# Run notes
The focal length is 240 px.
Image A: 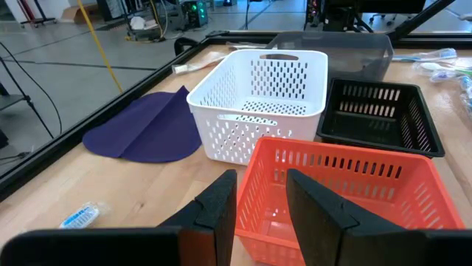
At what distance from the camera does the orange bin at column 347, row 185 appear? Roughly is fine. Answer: 24 cm.
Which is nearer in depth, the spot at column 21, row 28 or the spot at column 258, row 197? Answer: The spot at column 258, row 197.
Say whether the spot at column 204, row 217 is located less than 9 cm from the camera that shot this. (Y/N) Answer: Y.
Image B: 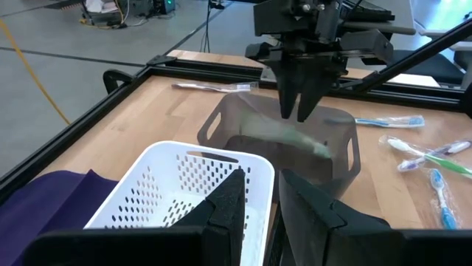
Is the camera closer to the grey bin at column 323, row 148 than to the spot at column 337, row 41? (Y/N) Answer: N.
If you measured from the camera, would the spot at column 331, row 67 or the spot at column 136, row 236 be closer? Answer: The spot at column 136, row 236.
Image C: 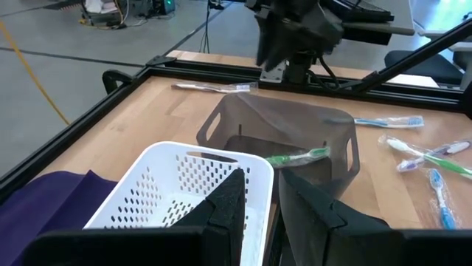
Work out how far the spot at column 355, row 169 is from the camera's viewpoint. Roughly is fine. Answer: 26 cm.
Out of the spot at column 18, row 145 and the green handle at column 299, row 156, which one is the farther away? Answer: The spot at column 18, row 145.
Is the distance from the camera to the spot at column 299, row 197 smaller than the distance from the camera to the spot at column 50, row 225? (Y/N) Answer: Y.
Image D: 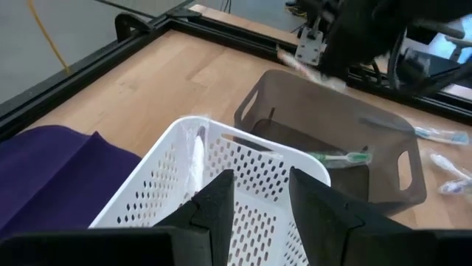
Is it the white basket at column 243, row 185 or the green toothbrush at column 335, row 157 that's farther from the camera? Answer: The green toothbrush.
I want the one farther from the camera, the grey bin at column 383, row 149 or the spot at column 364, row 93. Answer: The spot at column 364, row 93.
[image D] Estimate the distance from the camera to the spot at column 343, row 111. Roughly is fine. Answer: 32 cm.
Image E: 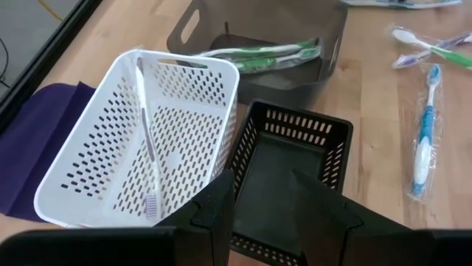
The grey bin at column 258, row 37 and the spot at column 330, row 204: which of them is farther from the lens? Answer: The grey bin at column 258, row 37.
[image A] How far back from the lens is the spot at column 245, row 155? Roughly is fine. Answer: 28 cm.
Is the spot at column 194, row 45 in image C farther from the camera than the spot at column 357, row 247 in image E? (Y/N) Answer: Y.
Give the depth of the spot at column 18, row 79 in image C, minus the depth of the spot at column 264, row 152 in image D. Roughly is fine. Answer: 216 cm.
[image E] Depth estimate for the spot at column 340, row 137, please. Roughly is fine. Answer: 26 cm.
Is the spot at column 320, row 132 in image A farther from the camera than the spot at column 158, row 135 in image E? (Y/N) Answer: N.
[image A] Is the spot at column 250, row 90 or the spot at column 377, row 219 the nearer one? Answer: The spot at column 377, row 219.
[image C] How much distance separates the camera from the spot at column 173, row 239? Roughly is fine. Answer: 4 cm.
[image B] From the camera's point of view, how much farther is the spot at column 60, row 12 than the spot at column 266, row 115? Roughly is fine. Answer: 401 cm.
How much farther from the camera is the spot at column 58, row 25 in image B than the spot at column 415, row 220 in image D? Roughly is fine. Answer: 351 cm.
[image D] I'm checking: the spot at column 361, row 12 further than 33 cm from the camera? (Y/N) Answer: N.
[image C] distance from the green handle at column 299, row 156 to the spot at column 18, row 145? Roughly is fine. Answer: 205 cm.
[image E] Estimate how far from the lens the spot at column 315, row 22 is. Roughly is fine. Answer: 32 cm.
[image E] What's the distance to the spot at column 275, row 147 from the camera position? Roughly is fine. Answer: 30 cm.
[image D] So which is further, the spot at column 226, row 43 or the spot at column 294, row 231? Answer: The spot at column 226, row 43.
